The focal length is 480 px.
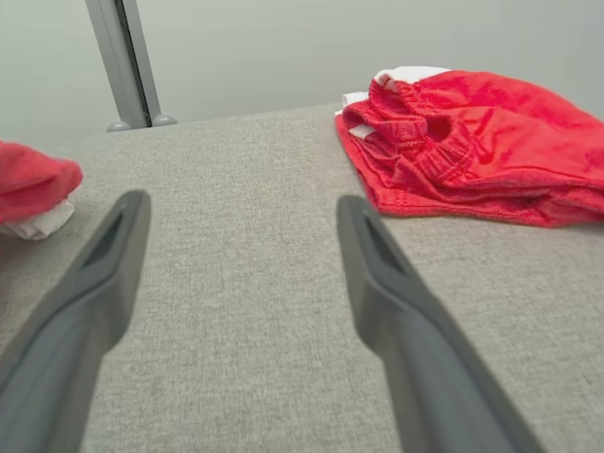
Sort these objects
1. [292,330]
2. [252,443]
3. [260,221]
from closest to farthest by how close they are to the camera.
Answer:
[252,443] < [292,330] < [260,221]

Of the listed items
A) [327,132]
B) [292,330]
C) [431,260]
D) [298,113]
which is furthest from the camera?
[298,113]

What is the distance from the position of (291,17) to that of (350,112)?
0.340 m

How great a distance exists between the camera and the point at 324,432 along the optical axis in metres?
0.184

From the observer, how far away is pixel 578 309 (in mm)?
227

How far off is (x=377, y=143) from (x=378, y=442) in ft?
0.647

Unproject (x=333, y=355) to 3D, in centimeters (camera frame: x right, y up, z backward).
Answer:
(1.3, -5.4, -20.8)

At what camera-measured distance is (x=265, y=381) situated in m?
0.199

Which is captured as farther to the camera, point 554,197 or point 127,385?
point 554,197

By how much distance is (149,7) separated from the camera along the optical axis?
585 millimetres

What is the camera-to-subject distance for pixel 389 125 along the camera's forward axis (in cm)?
29.7

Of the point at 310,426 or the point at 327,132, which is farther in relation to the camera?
the point at 327,132

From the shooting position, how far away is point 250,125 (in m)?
0.393

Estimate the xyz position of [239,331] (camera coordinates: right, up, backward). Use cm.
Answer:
(-2.8, -4.7, -21.7)

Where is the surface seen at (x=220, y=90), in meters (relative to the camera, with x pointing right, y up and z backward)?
(-0.119, 0.200, -0.671)

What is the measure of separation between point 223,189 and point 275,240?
0.064 metres

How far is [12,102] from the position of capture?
2.063ft

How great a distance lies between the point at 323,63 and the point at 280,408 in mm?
567

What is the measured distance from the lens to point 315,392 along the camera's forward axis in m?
0.196

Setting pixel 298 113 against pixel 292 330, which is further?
pixel 298 113

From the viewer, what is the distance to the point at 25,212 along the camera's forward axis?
0.776 ft

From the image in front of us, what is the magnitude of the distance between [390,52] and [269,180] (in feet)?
1.456

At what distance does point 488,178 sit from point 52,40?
0.588 meters
